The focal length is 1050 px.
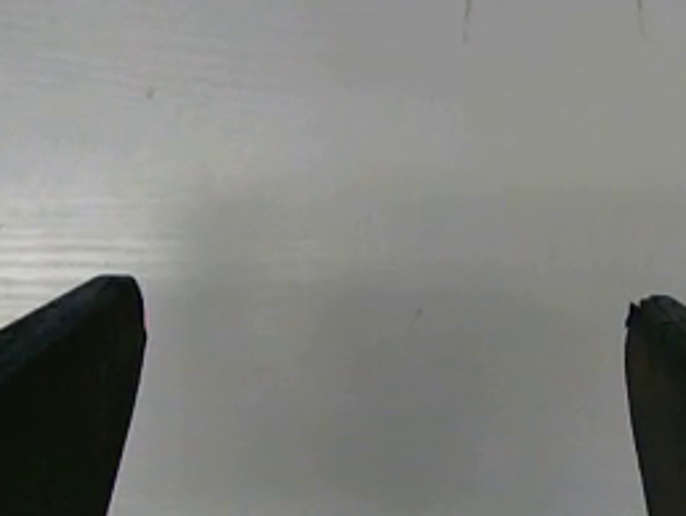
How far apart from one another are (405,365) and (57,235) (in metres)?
0.122

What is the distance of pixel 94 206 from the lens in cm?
34.4

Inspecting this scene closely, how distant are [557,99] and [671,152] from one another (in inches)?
1.83

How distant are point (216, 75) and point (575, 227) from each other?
134 millimetres

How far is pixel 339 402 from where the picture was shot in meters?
0.352

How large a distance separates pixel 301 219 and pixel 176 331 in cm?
5.4

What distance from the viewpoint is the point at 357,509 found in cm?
35.3

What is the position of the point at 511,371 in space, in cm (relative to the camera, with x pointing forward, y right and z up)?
(35.9, 5.8, -3.9)

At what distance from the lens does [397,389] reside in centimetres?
35.5

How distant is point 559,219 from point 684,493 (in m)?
0.256

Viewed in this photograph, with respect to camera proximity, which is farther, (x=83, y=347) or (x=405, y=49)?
(x=405, y=49)

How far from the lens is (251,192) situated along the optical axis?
1.149 ft

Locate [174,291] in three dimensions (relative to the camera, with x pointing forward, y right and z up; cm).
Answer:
(34.7, -5.4, -1.0)

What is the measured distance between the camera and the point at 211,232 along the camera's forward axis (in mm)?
349

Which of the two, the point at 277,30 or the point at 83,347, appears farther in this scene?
the point at 277,30

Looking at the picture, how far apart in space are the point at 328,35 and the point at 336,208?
5.9cm

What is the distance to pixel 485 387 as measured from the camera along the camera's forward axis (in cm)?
35.8

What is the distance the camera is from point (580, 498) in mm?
361

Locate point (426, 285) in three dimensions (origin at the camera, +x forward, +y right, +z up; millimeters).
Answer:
(356, 29, -9)

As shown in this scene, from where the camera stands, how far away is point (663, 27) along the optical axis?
36.8 cm
